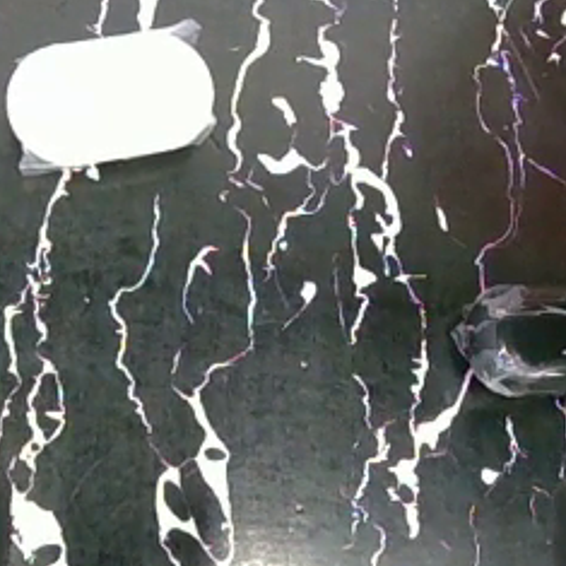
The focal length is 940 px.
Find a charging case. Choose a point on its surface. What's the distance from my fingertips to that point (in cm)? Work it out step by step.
Where the fingertips would meet: pixel (277, 492), depth ≈ 14.9 cm
Charging case: pixel (109, 104), depth ≈ 30.4 cm
Ahead = object depth - fingertip depth = 30.4 - 14.9 = 15.5 cm
Right of the fingertips ≈ -5.6 cm
Down from the fingertips ≈ -10.5 cm
Distance = sqrt(ahead^2 + right^2 + down^2) = sqrt(15.5^2 + (-5.6)^2 + (-10.5)^2) = 19.5 cm
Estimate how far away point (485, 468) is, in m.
0.330
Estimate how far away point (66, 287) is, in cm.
30.9
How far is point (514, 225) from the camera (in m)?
0.352
